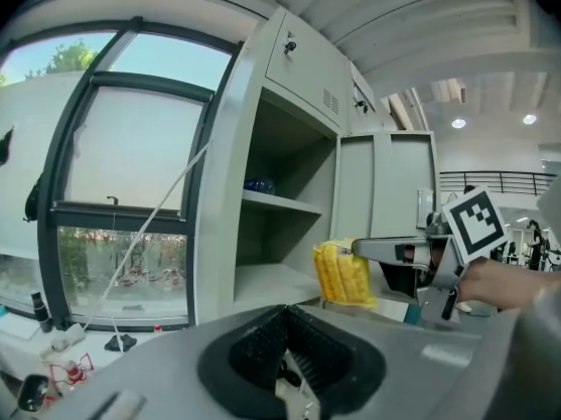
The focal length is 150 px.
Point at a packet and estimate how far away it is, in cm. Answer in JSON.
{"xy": [344, 273], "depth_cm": 21.7}
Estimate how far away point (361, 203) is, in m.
0.353
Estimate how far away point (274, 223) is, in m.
0.642
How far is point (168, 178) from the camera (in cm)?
71.2
